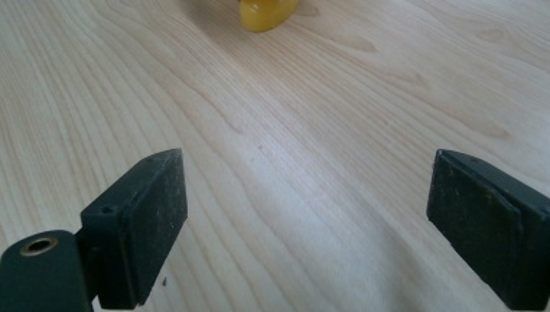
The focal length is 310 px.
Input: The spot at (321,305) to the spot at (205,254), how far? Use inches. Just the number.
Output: 2.0
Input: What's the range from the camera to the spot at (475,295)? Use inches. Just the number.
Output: 4.4
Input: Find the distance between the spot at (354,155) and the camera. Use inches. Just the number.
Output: 5.8
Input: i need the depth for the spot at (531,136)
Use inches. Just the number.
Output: 5.5
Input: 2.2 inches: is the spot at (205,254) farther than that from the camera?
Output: Yes
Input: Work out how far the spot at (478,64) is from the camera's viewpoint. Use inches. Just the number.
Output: 6.6
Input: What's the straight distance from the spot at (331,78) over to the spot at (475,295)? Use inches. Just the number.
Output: 4.8
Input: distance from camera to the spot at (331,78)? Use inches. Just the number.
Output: 6.9
